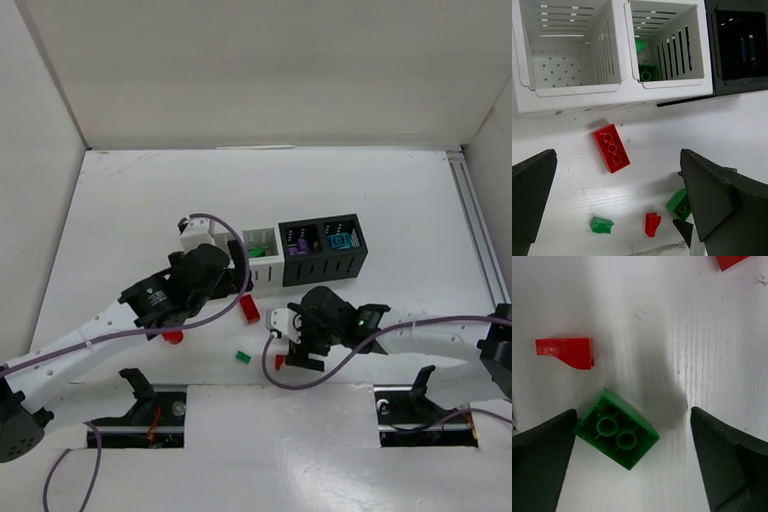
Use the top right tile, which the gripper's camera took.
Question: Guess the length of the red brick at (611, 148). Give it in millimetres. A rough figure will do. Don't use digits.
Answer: Sixty-four millimetres.

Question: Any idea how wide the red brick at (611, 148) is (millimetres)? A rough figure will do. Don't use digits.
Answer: Thirty-four millimetres.

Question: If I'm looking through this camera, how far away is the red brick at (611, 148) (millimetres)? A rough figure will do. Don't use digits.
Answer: Two hundred ninety-eight millimetres.

